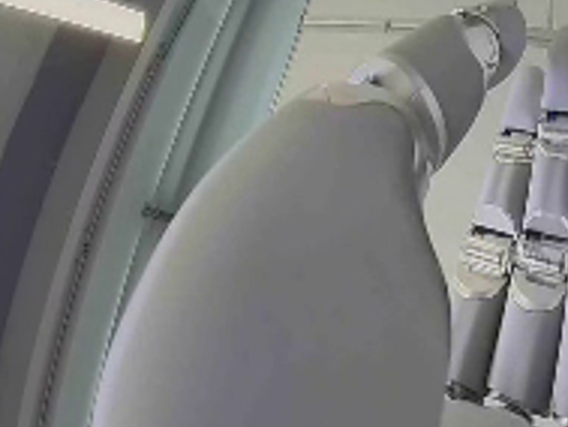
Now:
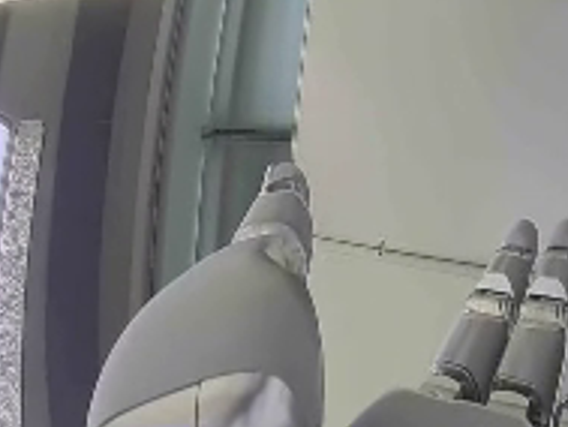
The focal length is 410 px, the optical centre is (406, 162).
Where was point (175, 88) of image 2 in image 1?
[127, 154]
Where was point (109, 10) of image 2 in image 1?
[81, 53]
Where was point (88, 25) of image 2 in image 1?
[57, 59]
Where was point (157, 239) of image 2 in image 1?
[76, 298]
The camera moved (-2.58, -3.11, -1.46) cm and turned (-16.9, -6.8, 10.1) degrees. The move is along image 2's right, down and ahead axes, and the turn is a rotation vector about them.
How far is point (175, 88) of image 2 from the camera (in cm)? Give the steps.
Match in image 1: (127, 154)
Lens distortion: too large to triangulate
Depth ≈ 147.6 cm
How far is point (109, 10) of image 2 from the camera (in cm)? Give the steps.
Match in image 1: (81, 53)
Lens distortion: too large to triangulate
Depth ≈ 140.0 cm
